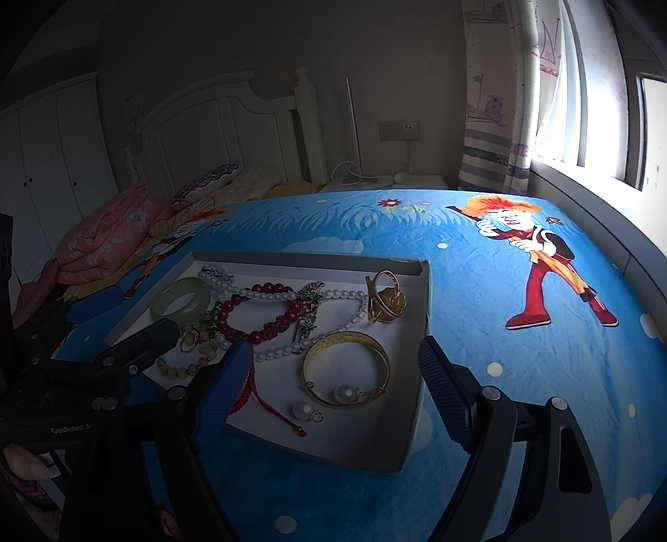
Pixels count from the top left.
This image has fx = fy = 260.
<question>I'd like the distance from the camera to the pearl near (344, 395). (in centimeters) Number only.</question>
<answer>14.8</answer>
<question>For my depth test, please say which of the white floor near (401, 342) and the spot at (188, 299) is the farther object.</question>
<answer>spot at (188, 299)</answer>
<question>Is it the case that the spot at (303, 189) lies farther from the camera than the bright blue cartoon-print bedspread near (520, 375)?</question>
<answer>Yes</answer>
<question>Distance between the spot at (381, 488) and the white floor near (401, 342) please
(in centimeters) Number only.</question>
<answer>10.7</answer>
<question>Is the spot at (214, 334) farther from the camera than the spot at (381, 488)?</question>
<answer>Yes</answer>
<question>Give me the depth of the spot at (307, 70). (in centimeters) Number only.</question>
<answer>86.2</answer>
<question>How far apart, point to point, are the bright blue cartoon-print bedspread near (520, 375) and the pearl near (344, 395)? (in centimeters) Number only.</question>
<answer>12.7</answer>
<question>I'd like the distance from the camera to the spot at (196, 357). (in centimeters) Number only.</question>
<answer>19.6</answer>
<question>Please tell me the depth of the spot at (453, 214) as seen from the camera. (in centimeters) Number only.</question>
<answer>35.1</answer>
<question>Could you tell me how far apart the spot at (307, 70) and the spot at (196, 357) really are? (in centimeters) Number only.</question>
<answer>118.1</answer>
